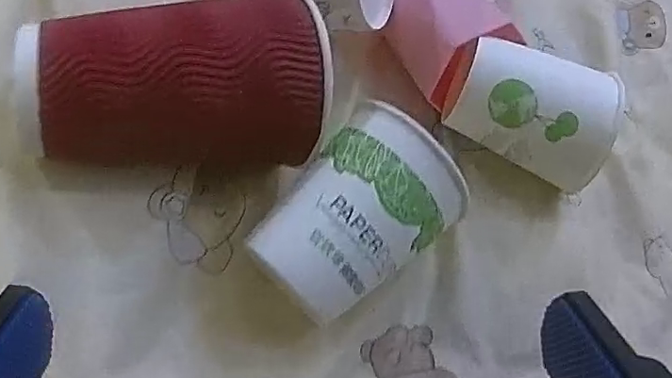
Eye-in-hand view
A caption banner slides in from one edge of the photo. From which edge, bottom or top, must it come to cover the pink cup at pixel 433,23 before the green tree at pixel 531,113?

Top

Scanning the image like a line of English text, which would you come to first, the large red ribbed cup at pixel 179,79 or the green tree at pixel 531,113?

The large red ribbed cup

With a dark bar growing down from the image's top, would the green tree at pixel 531,113 stay uncovered longer than the pink cup at pixel 433,23?

Yes

To make the green tree at pixel 531,113 bump the large red ribbed cup at pixel 179,79 by a sideways shove, should the shove go leftward or rightward, as the camera sees it?

Leftward

